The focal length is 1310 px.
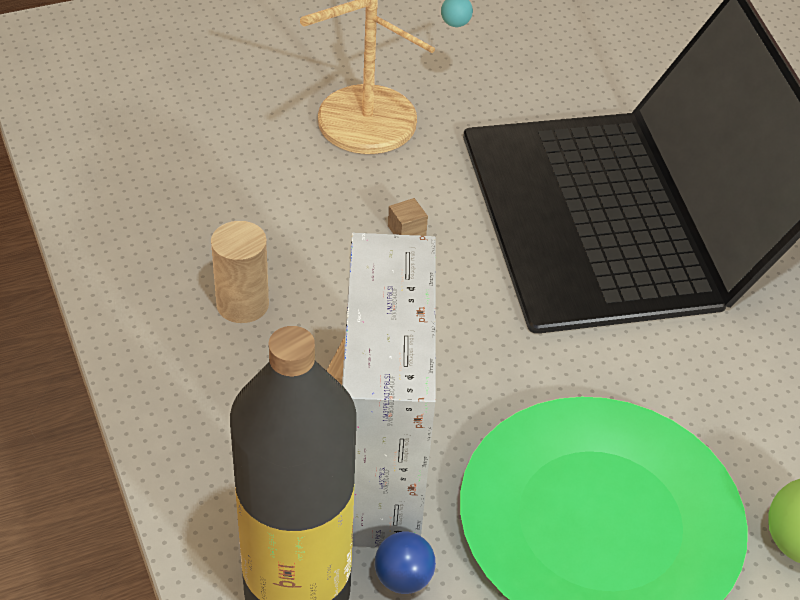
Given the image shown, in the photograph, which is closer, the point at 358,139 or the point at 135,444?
the point at 135,444

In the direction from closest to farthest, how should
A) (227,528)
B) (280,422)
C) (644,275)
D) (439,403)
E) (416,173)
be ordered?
(280,422) < (227,528) < (439,403) < (644,275) < (416,173)

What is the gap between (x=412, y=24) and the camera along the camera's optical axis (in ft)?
5.298

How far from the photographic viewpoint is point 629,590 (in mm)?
1088

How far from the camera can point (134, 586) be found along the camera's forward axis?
175.5cm

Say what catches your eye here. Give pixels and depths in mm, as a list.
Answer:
- cylinder [240, 271]: 1219 mm
- bottle [294, 475]: 886 mm

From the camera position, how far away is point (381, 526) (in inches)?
42.73

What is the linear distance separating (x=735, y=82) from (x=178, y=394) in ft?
2.147

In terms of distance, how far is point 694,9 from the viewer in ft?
5.460

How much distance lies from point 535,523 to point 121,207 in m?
0.558

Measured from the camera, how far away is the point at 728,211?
1.327m

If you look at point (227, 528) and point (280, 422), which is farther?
point (227, 528)

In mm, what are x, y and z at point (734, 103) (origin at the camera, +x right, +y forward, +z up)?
(347, 1355, 204)

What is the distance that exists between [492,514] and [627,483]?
0.130 meters

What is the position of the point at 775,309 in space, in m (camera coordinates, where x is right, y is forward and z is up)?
(0.378, 1.318, -0.010)

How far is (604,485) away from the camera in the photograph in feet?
3.801

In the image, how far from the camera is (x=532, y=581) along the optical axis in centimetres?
108.2

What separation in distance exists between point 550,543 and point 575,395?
0.555ft
